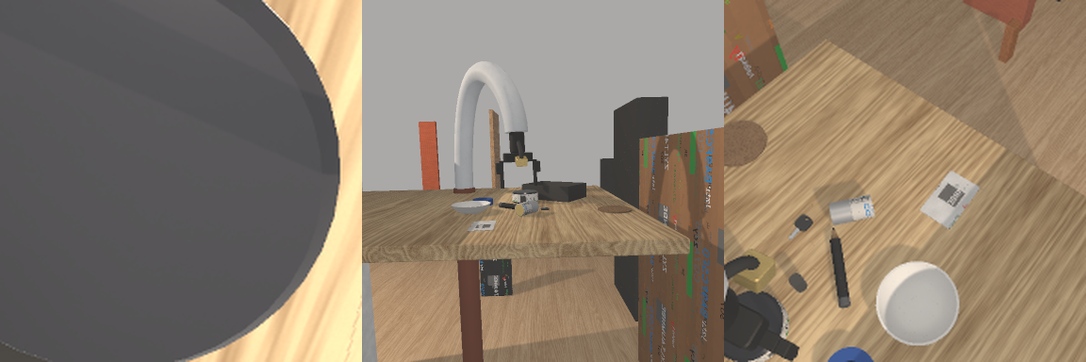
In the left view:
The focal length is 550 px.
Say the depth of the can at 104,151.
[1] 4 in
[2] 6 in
1
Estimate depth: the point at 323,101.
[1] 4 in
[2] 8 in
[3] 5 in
1
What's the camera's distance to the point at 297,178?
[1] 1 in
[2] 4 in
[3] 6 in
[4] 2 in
2
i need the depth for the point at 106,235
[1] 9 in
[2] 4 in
2
